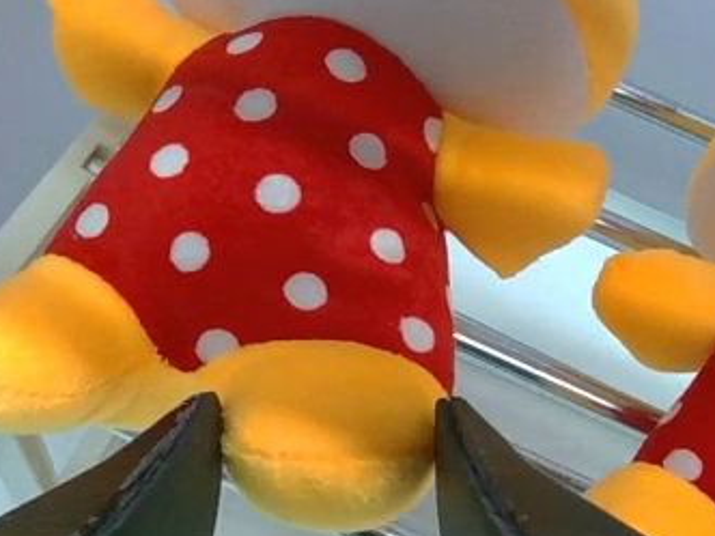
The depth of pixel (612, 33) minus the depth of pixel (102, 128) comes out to -0.05 meters.
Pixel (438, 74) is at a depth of 0.18 meters.
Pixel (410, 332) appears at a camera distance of 0.15 meters.
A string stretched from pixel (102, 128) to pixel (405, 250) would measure 0.11 meters.
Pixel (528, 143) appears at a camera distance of 0.17 meters.
